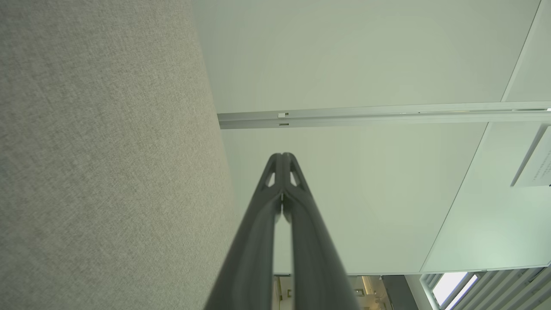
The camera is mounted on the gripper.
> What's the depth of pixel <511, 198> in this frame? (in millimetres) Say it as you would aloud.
Eight hundred nine millimetres
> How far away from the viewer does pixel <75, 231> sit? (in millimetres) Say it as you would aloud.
One hundred twenty-nine millimetres
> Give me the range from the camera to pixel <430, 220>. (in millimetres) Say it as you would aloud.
Nine hundred three millimetres
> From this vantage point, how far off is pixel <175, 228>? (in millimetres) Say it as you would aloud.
Two hundred forty-one millimetres
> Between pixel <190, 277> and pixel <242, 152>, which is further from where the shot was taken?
Pixel <242, 152>
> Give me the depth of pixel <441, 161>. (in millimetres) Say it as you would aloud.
Seven hundred thirty-four millimetres
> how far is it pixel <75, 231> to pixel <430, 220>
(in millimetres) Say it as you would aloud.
One thousand one hundred forty-nine millimetres
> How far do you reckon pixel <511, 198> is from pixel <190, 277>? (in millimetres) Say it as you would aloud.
One thousand two hundred two millimetres
